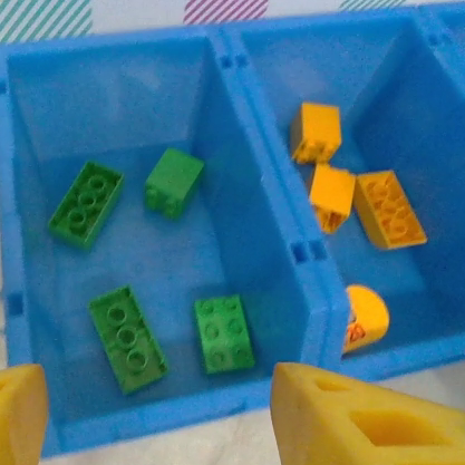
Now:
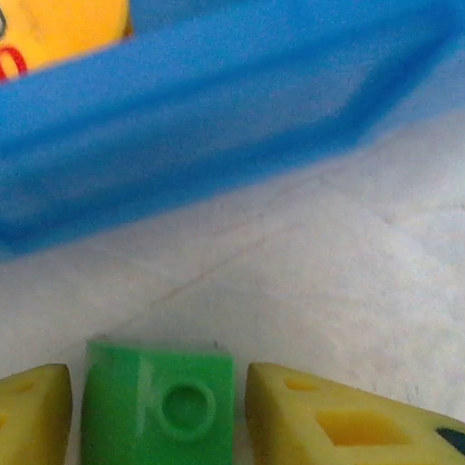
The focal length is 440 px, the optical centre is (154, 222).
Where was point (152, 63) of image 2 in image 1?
[425, 351]
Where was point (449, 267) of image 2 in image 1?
out of view
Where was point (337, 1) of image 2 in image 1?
[459, 343]
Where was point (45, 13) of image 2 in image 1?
[367, 317]
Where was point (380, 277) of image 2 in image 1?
[447, 404]
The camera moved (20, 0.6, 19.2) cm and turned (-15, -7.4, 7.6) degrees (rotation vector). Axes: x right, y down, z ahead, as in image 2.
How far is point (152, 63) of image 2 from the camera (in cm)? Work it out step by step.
In image 1: (425, 351)
Lens distortion: small
With the camera's turn undone = (425, 351) rotated by (15, 7.4, -7.6) degrees = (508, 196)
Parallax in x = 508 - 152 = 356 px
Pixels from centre = 508 - 154 = 354 px
Depth = (focal length × move right - pixels from centre × move ahead) / parallax = (440 × 20 - 354 × 19.2) / 356 = (8800 - 6796.8) / 356 = 2003.2 / 356 = 5.6 cm
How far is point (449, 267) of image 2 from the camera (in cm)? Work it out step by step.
In image 1: out of view, so can't triangulate
Estimated depth ≈ 9.7 cm
